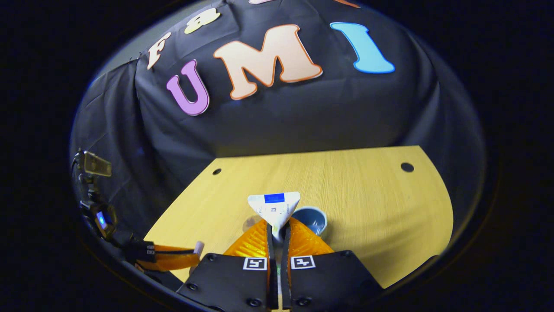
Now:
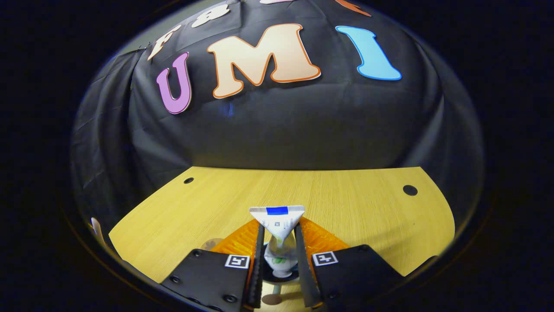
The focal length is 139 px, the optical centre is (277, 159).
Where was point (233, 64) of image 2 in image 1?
[243, 68]
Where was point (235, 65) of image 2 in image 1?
[246, 69]
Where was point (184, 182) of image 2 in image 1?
[213, 173]
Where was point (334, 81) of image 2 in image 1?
[334, 77]
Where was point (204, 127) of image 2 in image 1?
[226, 124]
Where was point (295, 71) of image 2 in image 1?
[300, 71]
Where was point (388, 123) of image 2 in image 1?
[385, 110]
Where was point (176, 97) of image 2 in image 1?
[193, 101]
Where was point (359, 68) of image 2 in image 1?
[355, 64]
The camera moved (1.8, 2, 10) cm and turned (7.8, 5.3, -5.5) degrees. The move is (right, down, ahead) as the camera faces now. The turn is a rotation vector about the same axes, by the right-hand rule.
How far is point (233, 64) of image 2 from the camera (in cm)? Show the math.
Same point in image 1: (243, 68)
Lens distortion: too large to triangulate
Estimated depth ≈ 36.5 cm
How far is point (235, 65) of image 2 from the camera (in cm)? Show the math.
Same point in image 1: (246, 69)
Lens distortion: too large to triangulate
Estimated depth ≈ 36.7 cm
